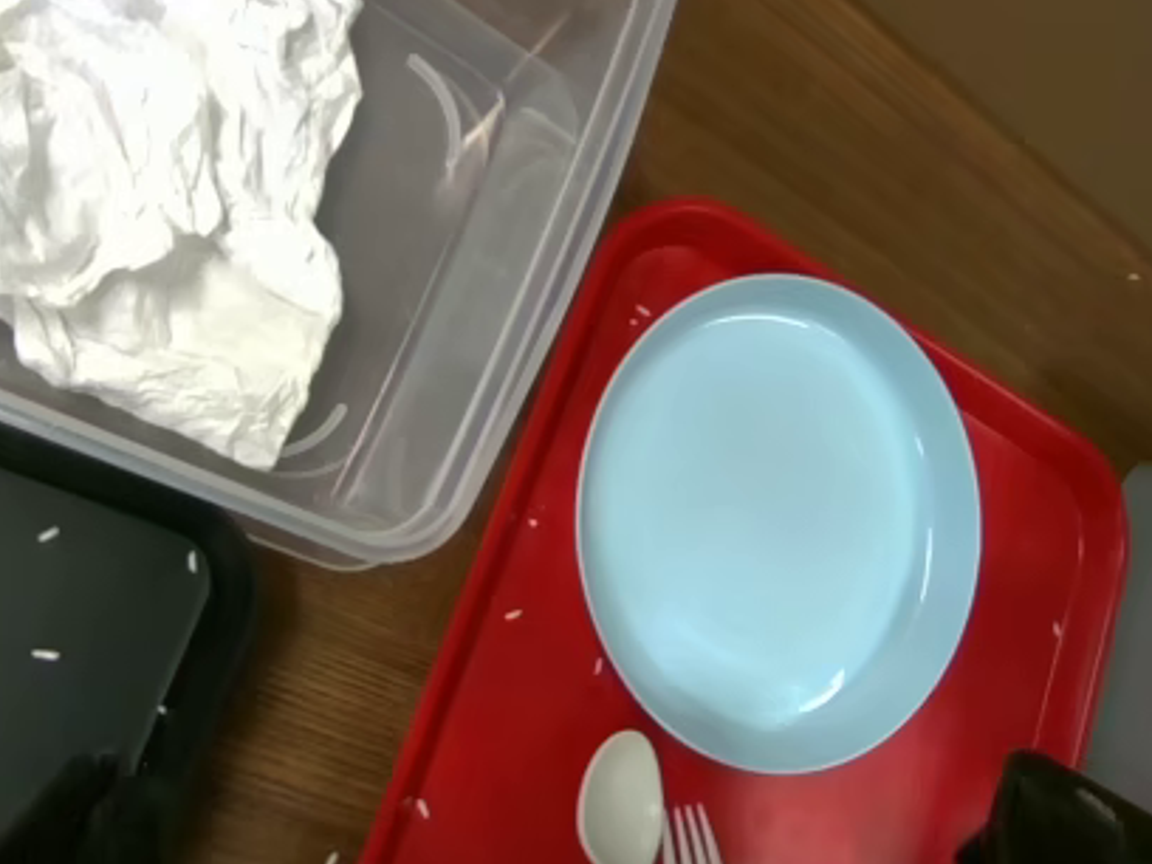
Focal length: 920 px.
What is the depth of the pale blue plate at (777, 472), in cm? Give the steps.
Real size ~ 18.6 cm
Opposite edges: (779, 278), (779, 772)
Apparent size = 772 - 278 = 494 px
Distance = focal length * real size / apparent size = 920 * 18.6 / 494 = 34.6 cm
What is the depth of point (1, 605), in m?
0.251
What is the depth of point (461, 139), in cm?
31.1
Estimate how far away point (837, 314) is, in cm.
36.5
